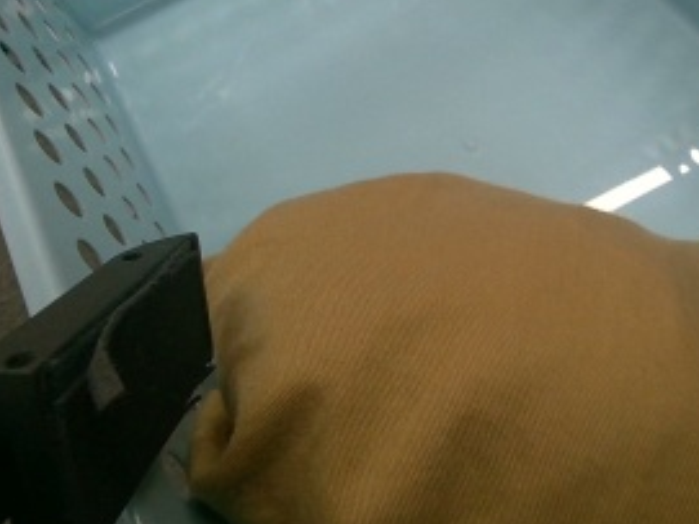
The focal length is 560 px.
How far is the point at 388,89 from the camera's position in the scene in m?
0.206

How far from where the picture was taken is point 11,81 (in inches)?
5.26

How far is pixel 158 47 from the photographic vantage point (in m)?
0.231

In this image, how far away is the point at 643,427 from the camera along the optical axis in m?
0.079

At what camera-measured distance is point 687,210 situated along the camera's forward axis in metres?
0.169

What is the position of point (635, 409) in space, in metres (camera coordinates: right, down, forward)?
(0.043, 0.022, 0.080)

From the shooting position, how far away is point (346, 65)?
21.2 cm

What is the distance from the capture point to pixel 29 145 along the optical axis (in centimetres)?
12.2

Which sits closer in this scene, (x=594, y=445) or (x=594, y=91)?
(x=594, y=445)

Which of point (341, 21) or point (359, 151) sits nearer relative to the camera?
point (359, 151)

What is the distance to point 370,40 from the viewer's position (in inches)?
8.46

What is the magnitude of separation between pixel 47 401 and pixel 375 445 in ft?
0.138

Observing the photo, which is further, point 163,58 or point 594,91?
point 163,58

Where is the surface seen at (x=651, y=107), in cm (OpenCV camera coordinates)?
(10.5, -5.4, 18.2)

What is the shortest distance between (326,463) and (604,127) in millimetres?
156

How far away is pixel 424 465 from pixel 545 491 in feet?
0.059

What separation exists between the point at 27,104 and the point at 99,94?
0.235 ft

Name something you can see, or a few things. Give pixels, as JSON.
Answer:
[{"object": "tan corduroy beanbag", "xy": [517, 362]}]
